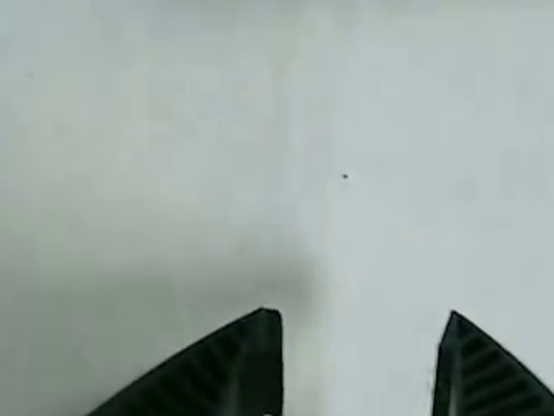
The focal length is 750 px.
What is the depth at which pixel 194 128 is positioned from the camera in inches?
5.68

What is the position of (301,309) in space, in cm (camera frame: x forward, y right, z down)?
(14.6, 0.5, 2.0)

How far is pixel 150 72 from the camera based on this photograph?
143 mm

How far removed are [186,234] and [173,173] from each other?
0.039ft

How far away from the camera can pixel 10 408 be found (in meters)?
0.130

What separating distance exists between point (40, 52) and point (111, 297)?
0.046 meters

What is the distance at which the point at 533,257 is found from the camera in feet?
0.534

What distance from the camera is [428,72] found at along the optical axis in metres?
0.160

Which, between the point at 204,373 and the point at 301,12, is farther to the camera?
the point at 301,12

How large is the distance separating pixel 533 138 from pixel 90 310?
4.01 inches

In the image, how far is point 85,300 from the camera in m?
0.135

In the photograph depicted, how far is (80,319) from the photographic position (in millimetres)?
134

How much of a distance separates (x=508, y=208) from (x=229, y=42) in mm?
70

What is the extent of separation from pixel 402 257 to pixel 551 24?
2.62 inches

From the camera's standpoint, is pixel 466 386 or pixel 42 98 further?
pixel 42 98

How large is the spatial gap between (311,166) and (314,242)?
0.015 m

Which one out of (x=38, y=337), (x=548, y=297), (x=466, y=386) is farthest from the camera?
(x=548, y=297)

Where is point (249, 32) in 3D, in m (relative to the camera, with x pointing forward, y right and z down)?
(0.149, -0.005, -0.035)

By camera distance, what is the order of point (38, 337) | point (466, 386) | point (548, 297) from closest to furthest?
1. point (466, 386)
2. point (38, 337)
3. point (548, 297)

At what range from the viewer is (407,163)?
156 mm

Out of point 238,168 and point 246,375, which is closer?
point 246,375

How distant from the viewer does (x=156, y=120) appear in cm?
14.2

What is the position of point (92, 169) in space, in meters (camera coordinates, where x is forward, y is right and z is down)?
(0.138, -0.033, -0.007)
